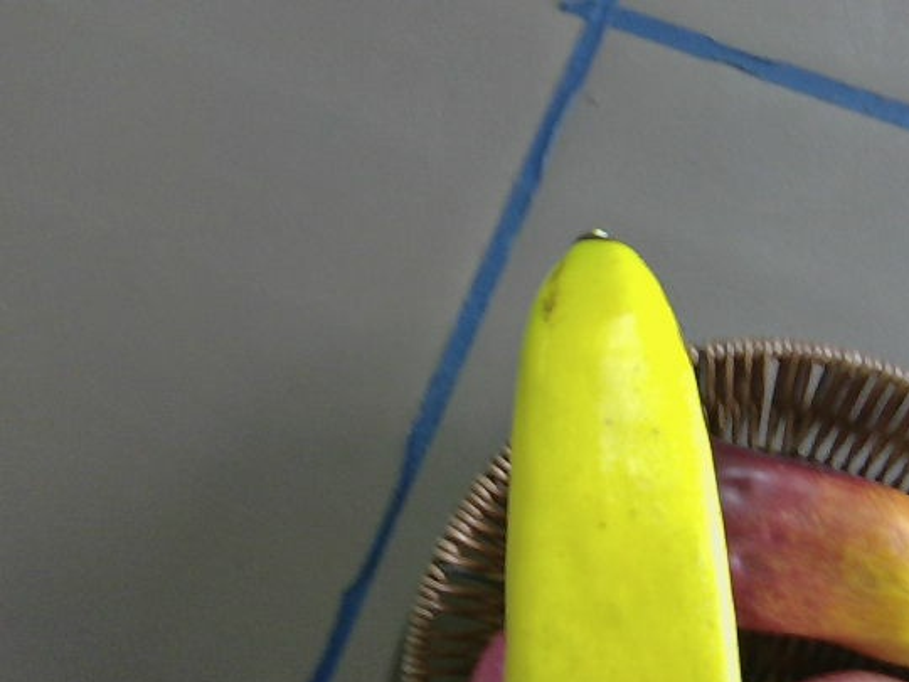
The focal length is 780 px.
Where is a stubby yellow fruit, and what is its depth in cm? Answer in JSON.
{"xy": [623, 669], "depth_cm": 10.9}
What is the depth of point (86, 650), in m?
0.310
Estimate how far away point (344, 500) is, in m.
0.309
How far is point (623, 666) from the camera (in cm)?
10.9
